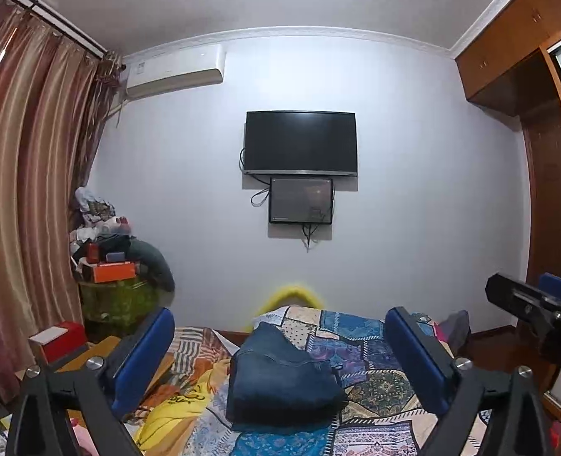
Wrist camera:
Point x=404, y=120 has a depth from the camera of 1.54 metres.
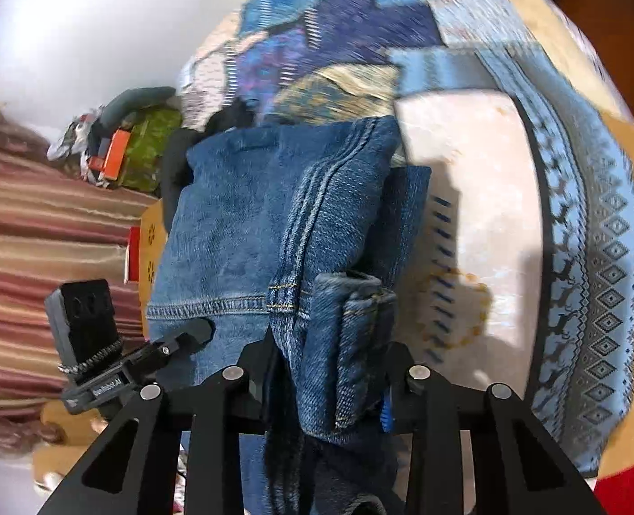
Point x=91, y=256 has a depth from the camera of 1.23 metres.
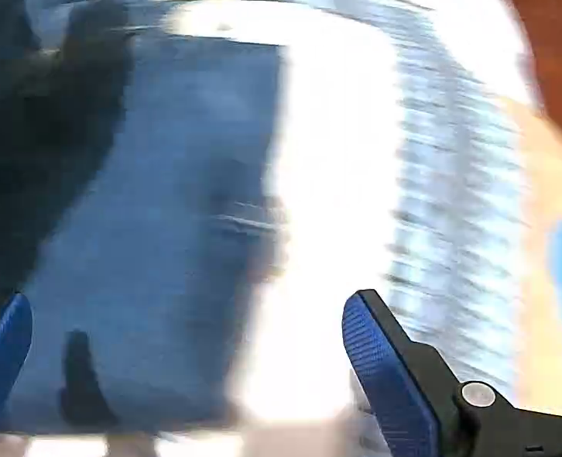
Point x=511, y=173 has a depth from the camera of 0.23 metres.
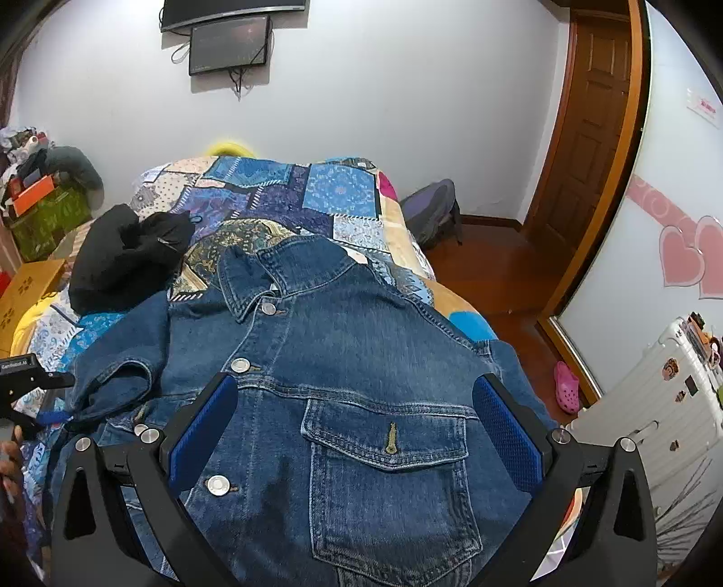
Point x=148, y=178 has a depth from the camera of 0.55 metres.
